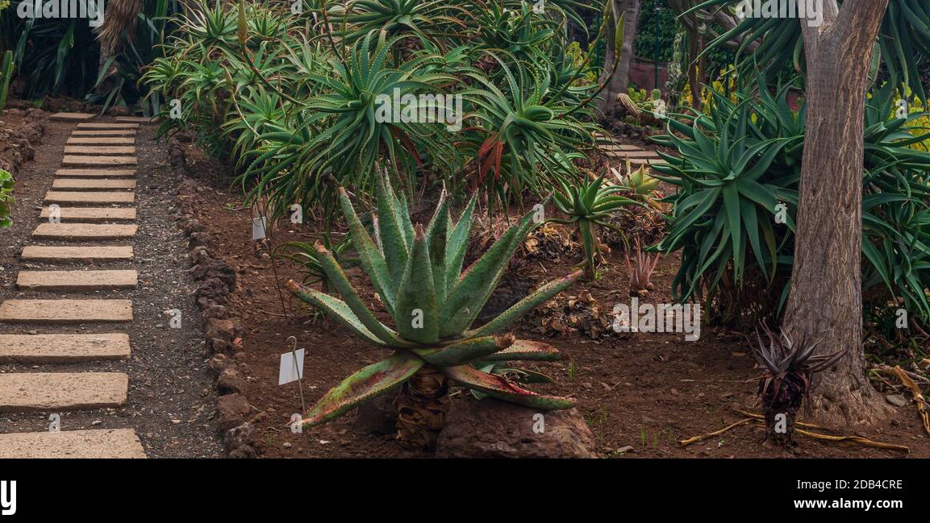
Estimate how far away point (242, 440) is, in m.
4.062
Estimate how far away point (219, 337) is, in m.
5.395
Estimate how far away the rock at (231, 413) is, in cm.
444.1
